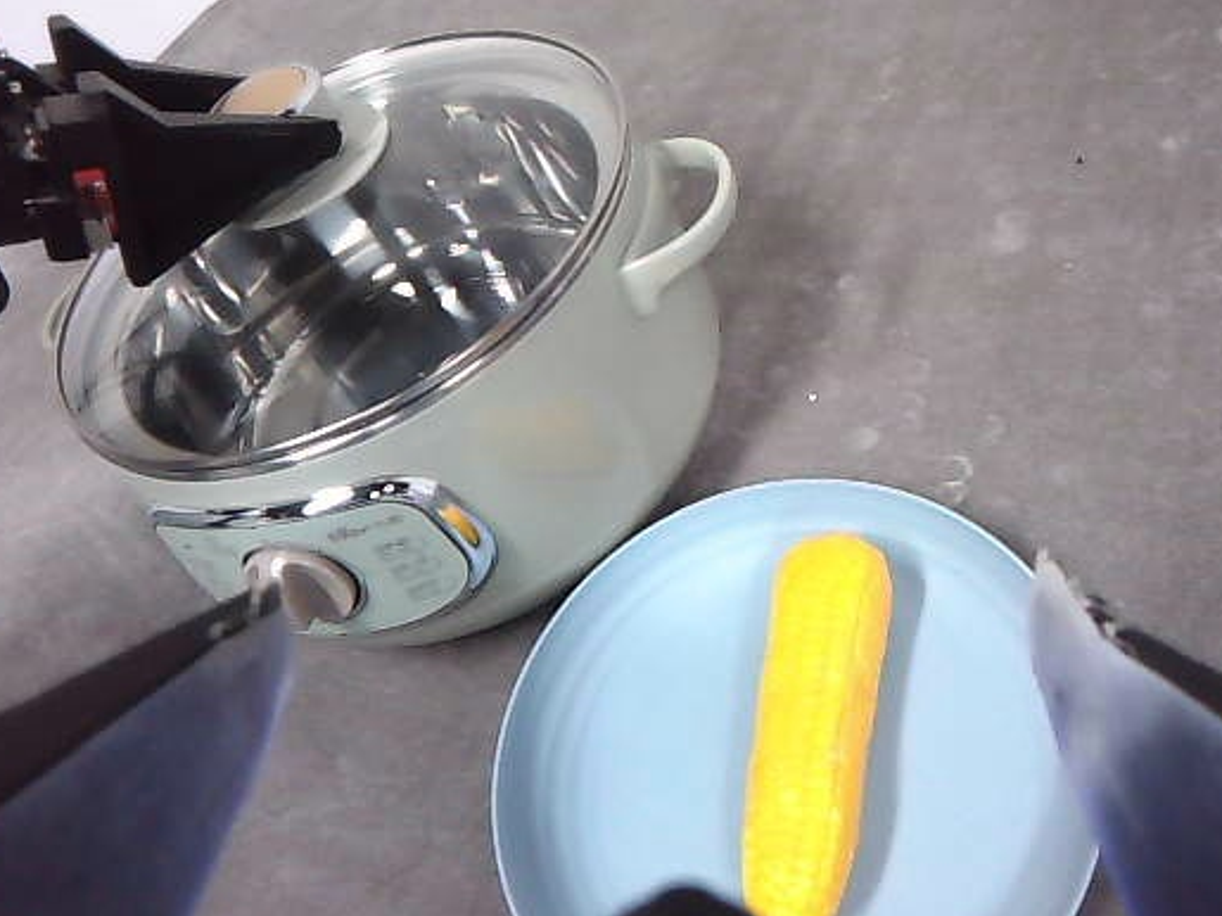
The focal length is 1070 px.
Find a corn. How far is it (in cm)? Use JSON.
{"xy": [822, 729], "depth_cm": 32.8}
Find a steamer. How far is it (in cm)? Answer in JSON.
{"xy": [582, 411], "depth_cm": 37.5}
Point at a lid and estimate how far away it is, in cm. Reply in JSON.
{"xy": [416, 266], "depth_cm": 51.0}
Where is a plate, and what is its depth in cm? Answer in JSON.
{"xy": [606, 791], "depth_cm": 37.5}
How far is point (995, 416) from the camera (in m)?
0.432
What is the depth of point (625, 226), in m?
0.375
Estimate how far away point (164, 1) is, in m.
1.041
